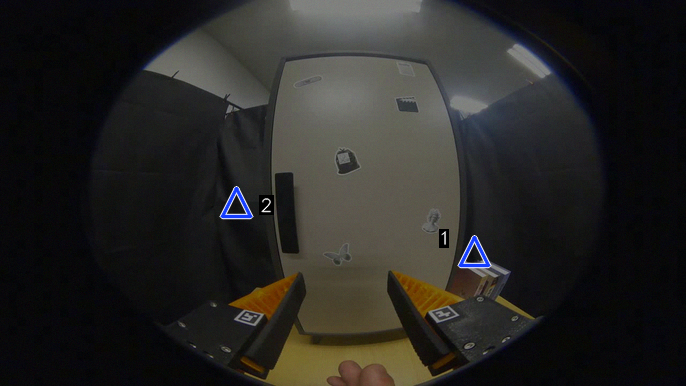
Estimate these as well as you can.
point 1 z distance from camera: 79.1 centimetres.
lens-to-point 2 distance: 94.9 centimetres.
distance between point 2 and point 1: 148.3 centimetres.
